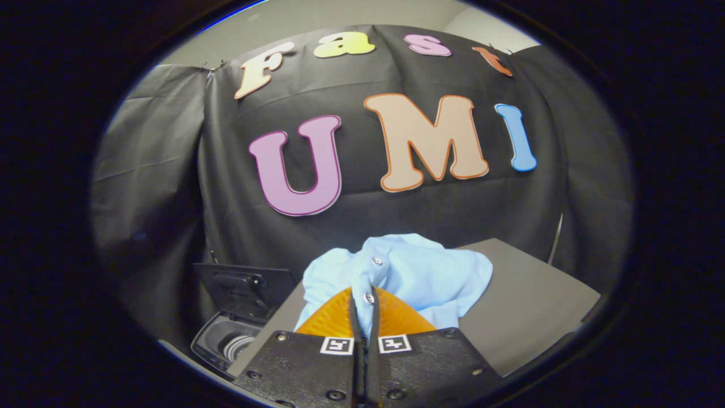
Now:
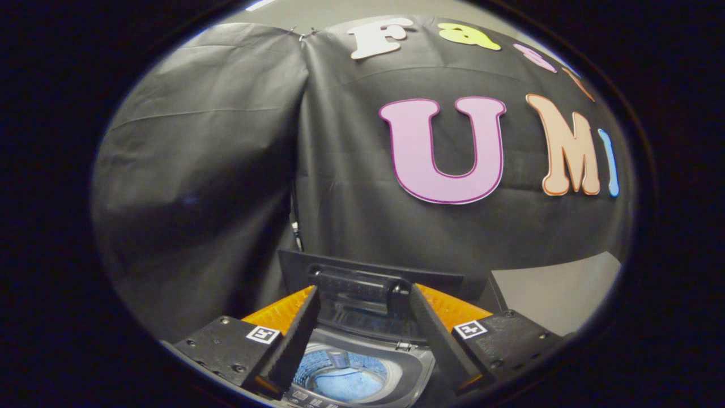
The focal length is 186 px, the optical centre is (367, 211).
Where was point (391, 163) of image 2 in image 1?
[261, 190]
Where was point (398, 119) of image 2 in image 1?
[260, 153]
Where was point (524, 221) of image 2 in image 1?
[377, 218]
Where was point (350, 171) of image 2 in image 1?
[236, 199]
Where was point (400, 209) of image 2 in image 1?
[273, 224]
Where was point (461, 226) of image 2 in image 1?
[320, 231]
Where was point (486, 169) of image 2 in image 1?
[327, 181]
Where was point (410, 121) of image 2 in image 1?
[268, 153]
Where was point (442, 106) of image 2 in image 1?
[290, 134]
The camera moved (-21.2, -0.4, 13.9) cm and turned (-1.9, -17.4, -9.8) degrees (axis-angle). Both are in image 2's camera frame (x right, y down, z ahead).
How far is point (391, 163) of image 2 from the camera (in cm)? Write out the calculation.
In image 1: (261, 190)
Lens distortion: too large to triangulate
Depth by eye ~ 45.5 cm
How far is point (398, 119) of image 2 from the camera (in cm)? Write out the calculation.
In image 1: (260, 153)
Lens distortion: too large to triangulate
Depth by eye ~ 41.0 cm
